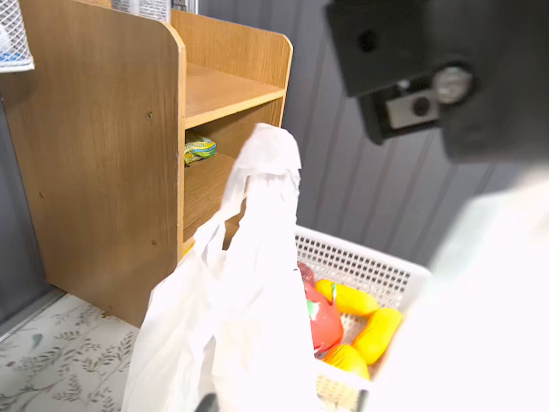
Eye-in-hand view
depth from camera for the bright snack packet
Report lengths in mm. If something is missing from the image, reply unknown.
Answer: 621 millimetres
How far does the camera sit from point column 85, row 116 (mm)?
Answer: 382 millimetres
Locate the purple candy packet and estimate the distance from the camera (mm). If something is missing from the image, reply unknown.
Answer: unknown
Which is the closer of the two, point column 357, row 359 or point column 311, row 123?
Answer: point column 357, row 359
